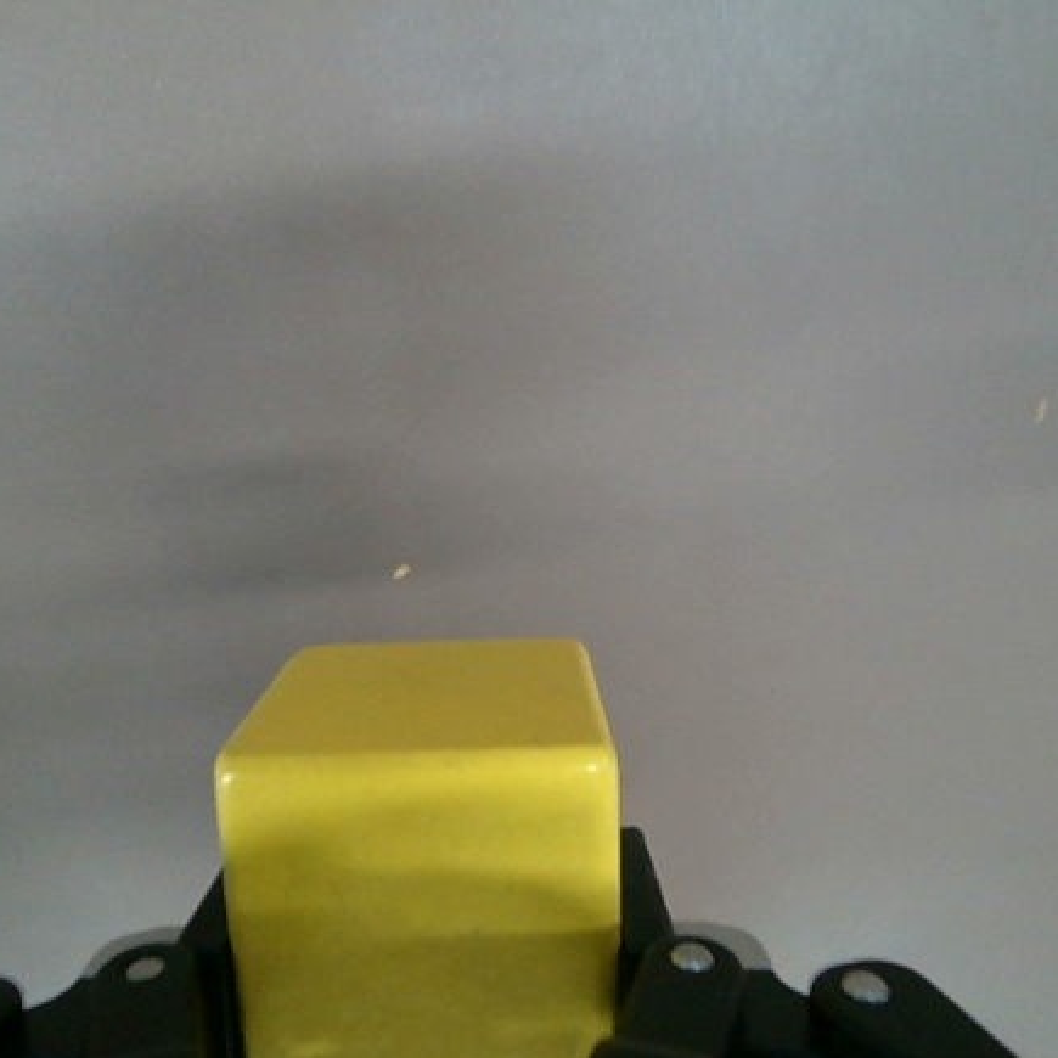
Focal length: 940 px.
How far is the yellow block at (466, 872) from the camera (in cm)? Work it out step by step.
Physical size ≈ 4.9 cm
Edge pixels: (228, 876), (617, 870)
Apparent size = √((617 - 228)² + (876 - 870)²) = 389 px
Distance = focal length × physical size / apparent size = 940 × 4.9 / 389 = 11.8 cm
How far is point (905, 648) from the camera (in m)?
0.38
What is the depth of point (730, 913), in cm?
44.0
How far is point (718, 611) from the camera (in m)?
0.38
